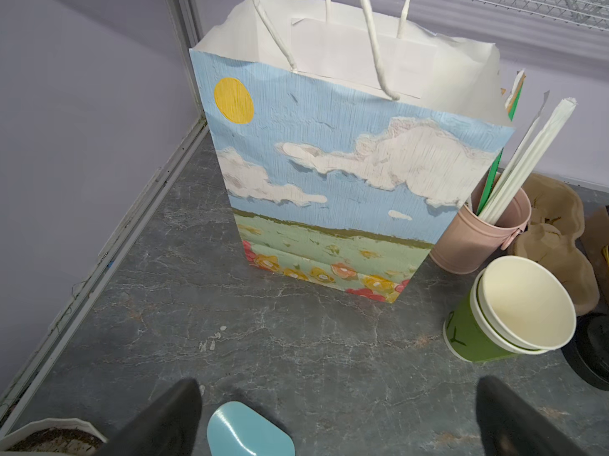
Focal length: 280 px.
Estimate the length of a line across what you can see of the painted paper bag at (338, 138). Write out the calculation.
Real size ≈ 21.1 cm
Opposite edges: (195, 76), (469, 196)
Size in pixels = √((469 − 195)² + (196 − 76)²) = 299 px
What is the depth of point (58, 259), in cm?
37.0
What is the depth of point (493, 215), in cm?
37.9
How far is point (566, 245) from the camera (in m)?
0.41
